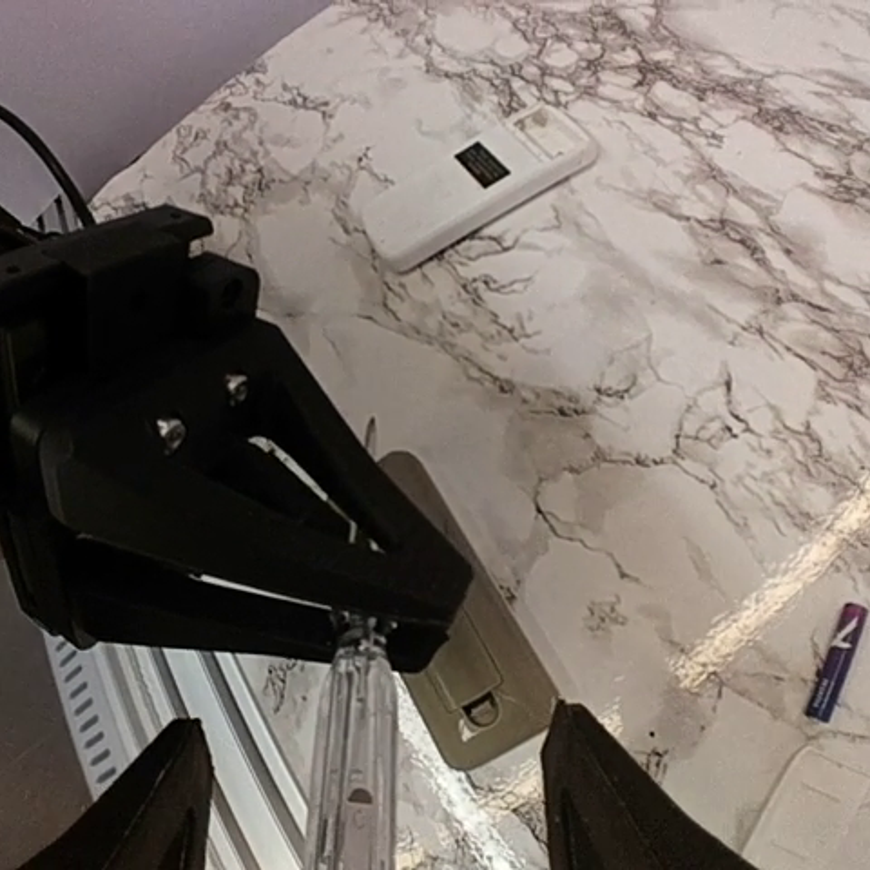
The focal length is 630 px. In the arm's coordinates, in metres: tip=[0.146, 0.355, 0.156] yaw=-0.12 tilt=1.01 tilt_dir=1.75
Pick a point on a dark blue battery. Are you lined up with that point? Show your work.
Dark blue battery: pixel (841, 651)
Where the gripper would land if lowered straight down: (377, 743)
Gap right in the picture: about 0.117 m
Gap up in the picture: about 0.009 m
Picture right, in the arm's axes = (cos(yaw), sin(yaw)) = (cos(-0.12), sin(-0.12)) = (0.993, -0.120)
Picture up, in the arm's axes = (-sin(yaw), cos(yaw)) = (0.120, 0.993)
Move = gap right * picture right + gap up * picture up = 0.117 * (0.993, -0.120) + 0.009 * (0.120, 0.993) = (0.117, -0.005) m
New position = tip + move = (0.146, 0.355) + (0.117, -0.005) = (0.263, 0.350) m
Distance to move = sqrt(0.117^2 + (-0.005)^2) = 0.117 m
Lined up (within 0.02 m)? 0.117 >= 0.02, so no
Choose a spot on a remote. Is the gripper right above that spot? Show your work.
Remote: pixel (531, 153)
Where the gripper would land if lowered straight down: (377, 743)
Gap right in the picture: about 0.041 m
Gap up in the picture: about 0.274 m
Picture right, in the arm's axes = (cos(yaw), sin(yaw)) = (cos(-0.12), sin(-0.12)) = (0.993, -0.120)
Picture up, in the arm's axes = (-sin(yaw), cos(yaw)) = (0.120, 0.993)
Move = gap right * picture right + gap up * picture up = 0.041 * (0.993, -0.120) + 0.274 * (0.120, 0.993) = (0.074, 0.267) m
New position = tip + move = (0.146, 0.355) + (0.074, 0.267) = (0.220, 0.622) m
Distance to move = sqrt(0.074^2 + 0.267^2) = 0.277 m
Lined up (within 0.02 m)? 0.277 >= 0.02, so no
